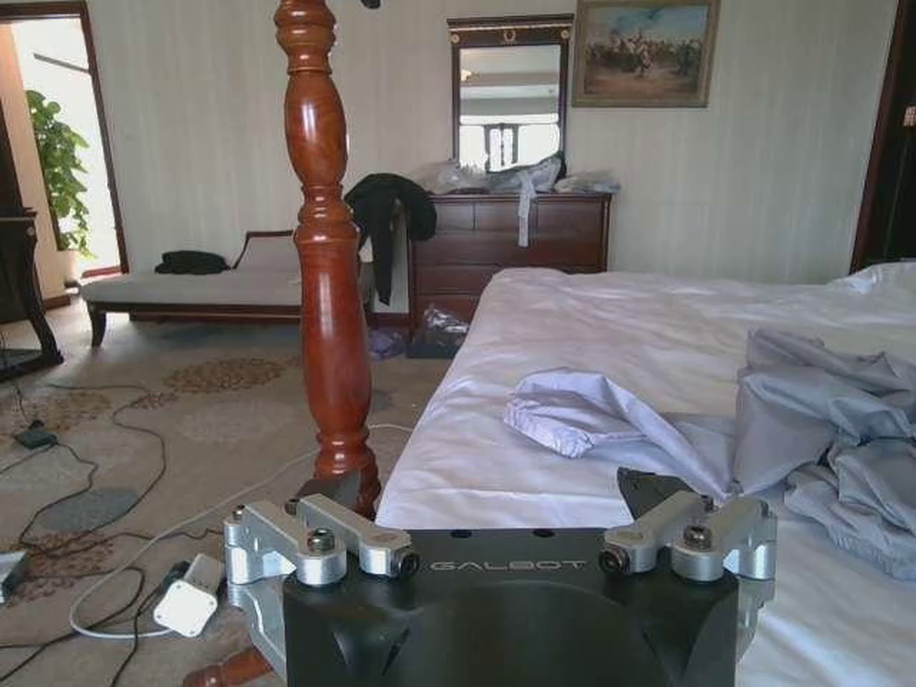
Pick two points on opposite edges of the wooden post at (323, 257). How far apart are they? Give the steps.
Real size: about 7.4 cm
Endpoints: (300, 260), (356, 255)
Size in the image = sqrt((356 - 300)^2 + (260 - 255)^2) = 56 px
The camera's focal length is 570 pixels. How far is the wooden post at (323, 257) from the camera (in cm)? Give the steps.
Distance = focal length * real size / size in the image = 570 * 7.4 / 56 = 75.3 cm
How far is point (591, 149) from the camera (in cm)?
355.7
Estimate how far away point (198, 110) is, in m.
3.763
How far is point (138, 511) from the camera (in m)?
1.633
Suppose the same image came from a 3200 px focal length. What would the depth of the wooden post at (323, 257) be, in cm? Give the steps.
Distance = focal length * real size / size in the image = 3200 * 7.4 / 56 = 422.9 cm
